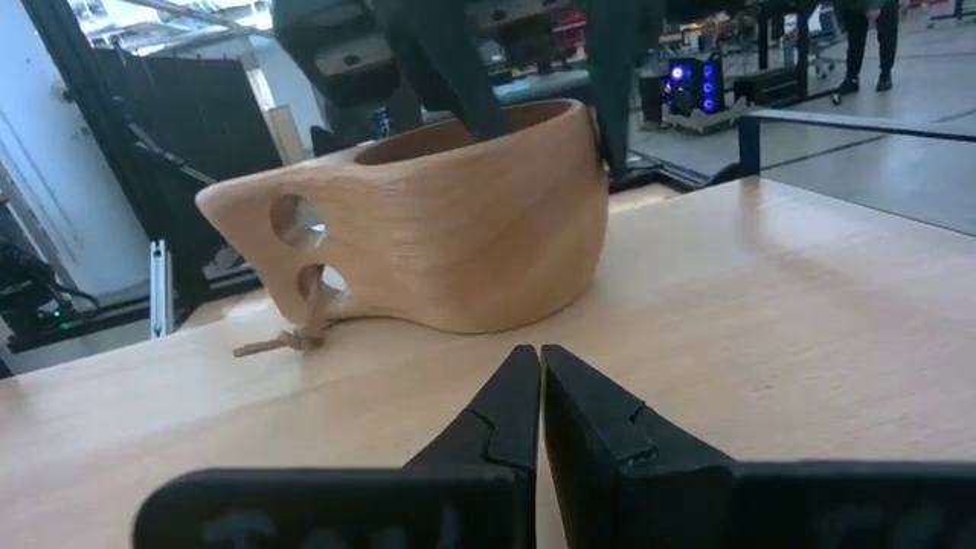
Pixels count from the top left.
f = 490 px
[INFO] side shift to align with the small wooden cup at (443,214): 1 inch to the left
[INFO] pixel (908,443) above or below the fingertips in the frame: below
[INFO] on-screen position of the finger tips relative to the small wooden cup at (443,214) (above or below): below
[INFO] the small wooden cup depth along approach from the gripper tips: 2 inches
